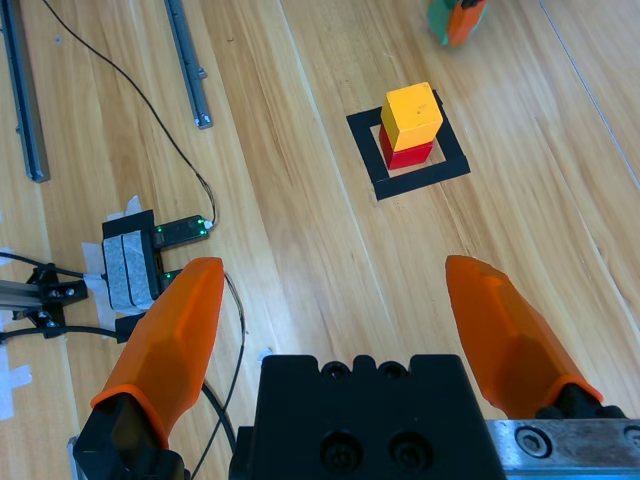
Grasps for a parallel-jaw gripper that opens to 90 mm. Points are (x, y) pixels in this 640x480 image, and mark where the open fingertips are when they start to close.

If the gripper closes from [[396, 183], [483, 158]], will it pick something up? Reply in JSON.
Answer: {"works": false, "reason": "misses"}

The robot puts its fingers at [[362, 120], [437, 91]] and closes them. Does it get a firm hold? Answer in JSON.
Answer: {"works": true}

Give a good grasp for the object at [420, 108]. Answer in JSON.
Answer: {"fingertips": [[363, 113], [450, 122]]}

